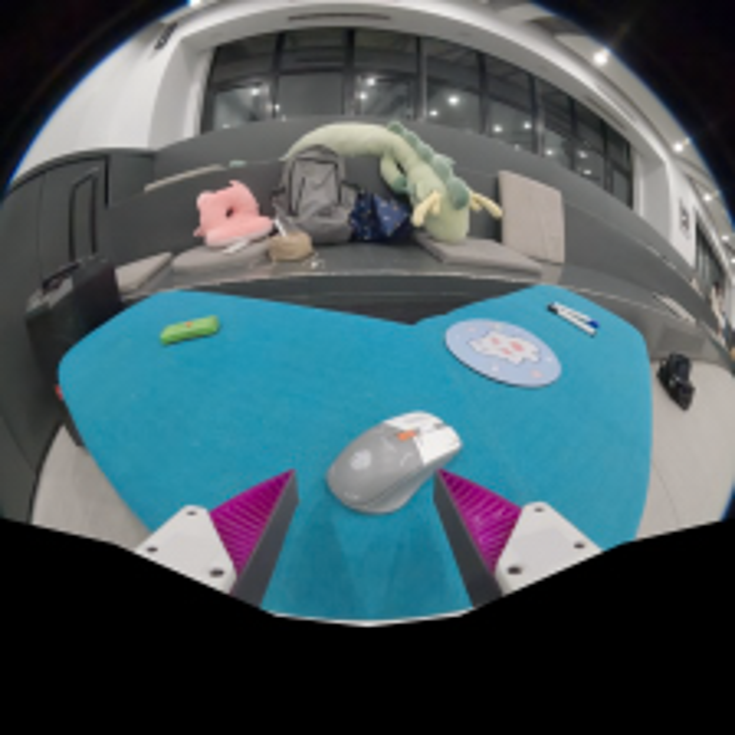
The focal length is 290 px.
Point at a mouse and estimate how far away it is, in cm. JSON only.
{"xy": [385, 467], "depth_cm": 21.0}
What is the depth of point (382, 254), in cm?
96.4
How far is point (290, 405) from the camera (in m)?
0.31
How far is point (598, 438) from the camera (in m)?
0.26
